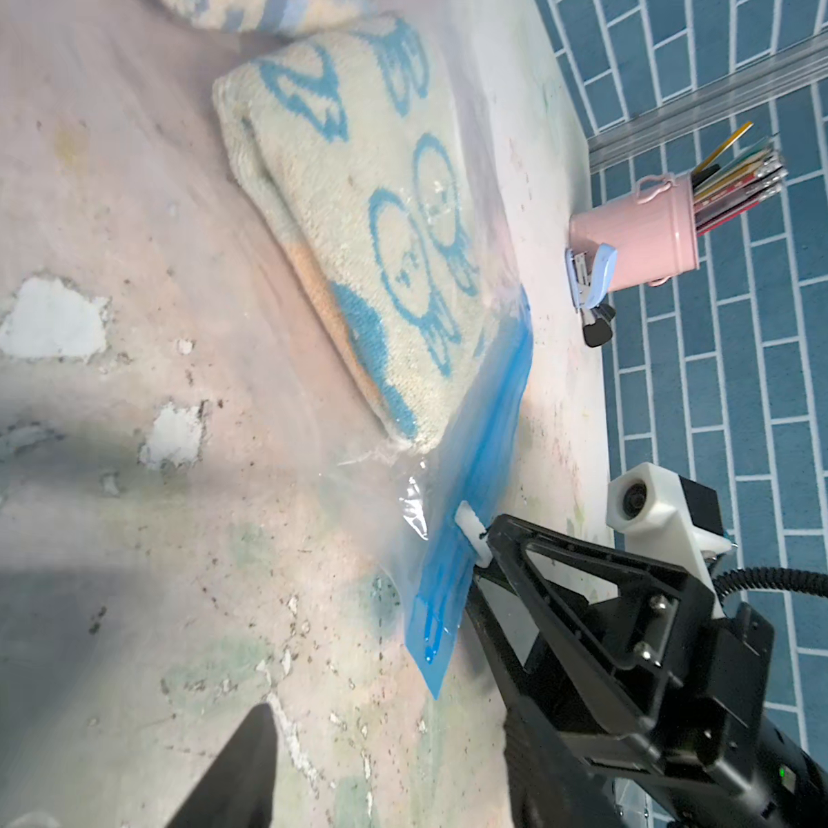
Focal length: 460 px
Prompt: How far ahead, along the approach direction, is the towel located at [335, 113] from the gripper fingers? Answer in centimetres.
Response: 11.3cm

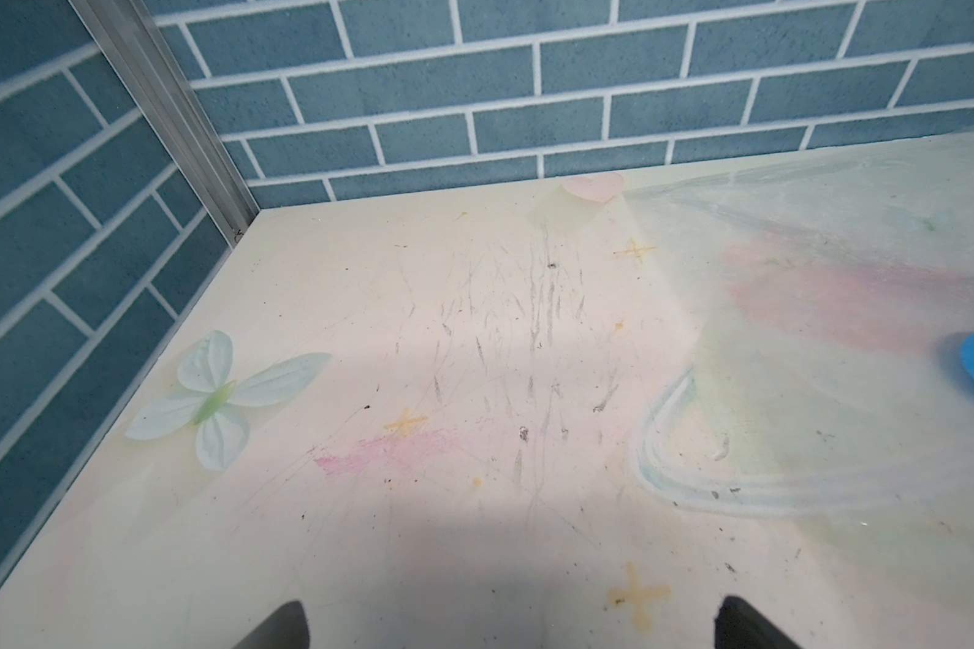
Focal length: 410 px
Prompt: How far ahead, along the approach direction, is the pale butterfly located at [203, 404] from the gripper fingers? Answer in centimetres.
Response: 14.7cm

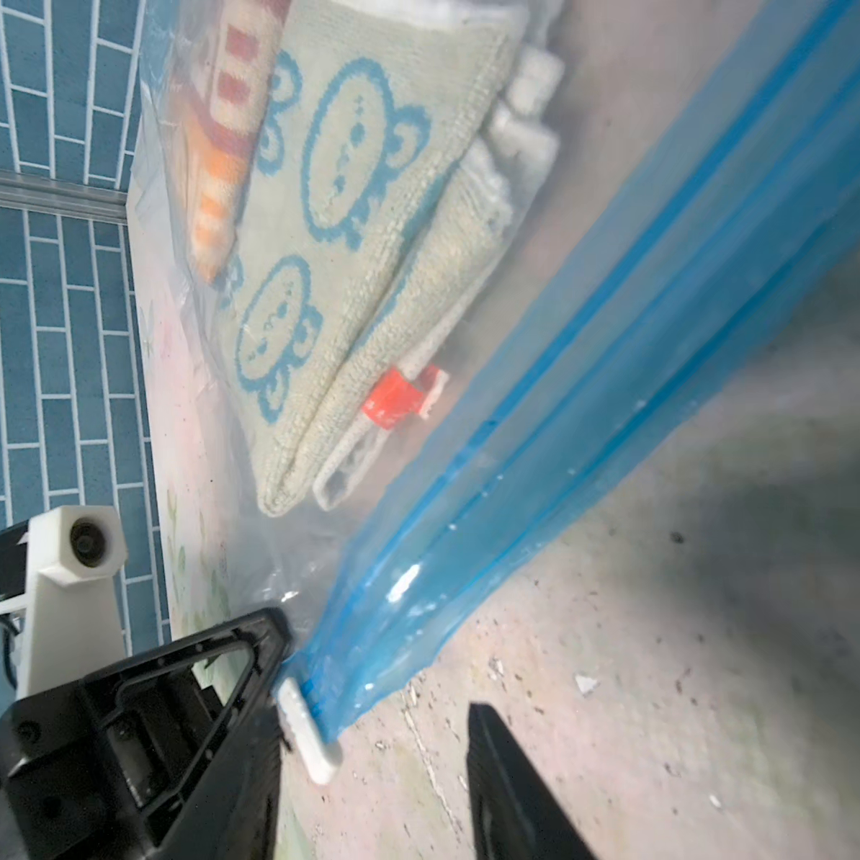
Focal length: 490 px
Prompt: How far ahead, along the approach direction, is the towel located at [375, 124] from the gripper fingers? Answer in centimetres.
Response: 10.9cm

